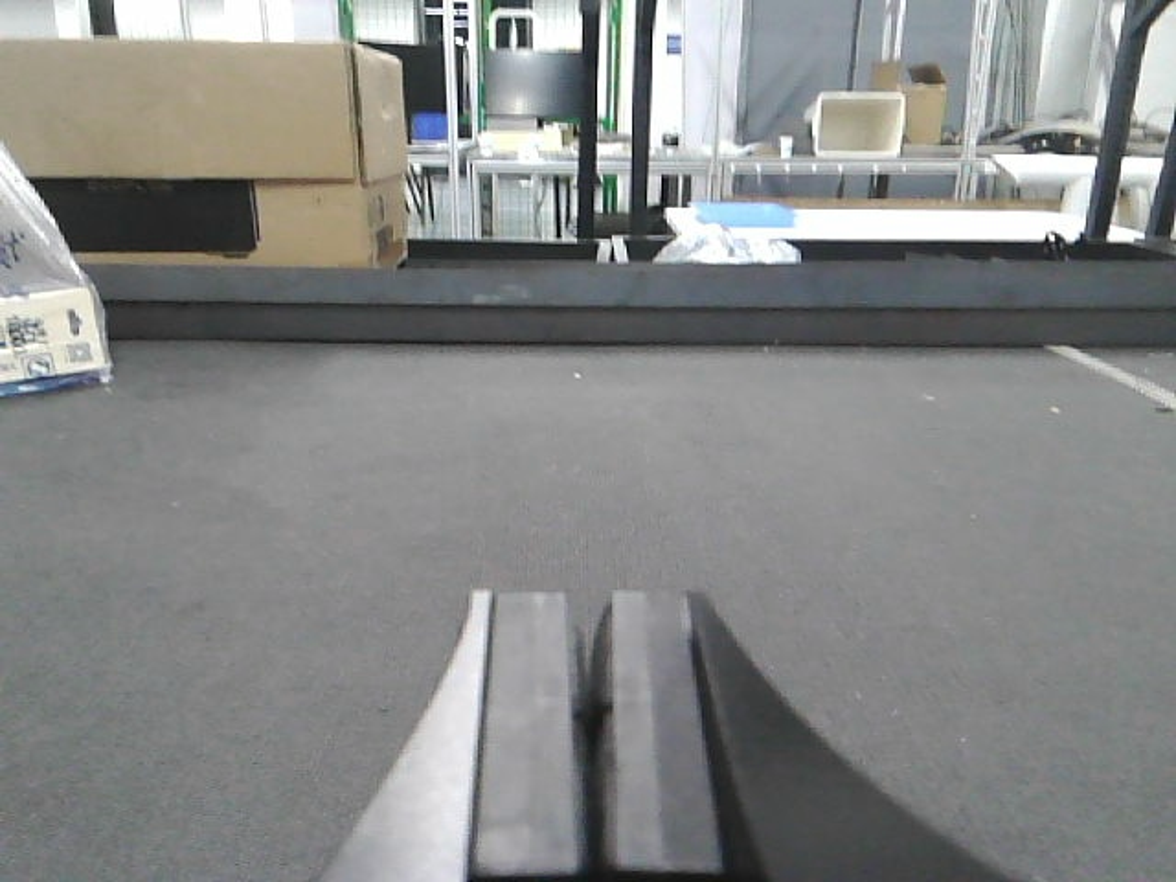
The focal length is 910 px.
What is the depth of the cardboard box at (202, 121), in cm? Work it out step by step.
True span: about 12.2 cm
Endpoints: (202, 177), (203, 43)
Span in pixels = sqrt((203 - 202)^2 + (177 - 43)^2) = 134 px
Distance = focal length * true span / span in pixels = 910 * 12.2 / 134 = 82.9 cm
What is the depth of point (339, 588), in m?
0.464
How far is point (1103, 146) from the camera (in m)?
1.759
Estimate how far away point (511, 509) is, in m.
0.552
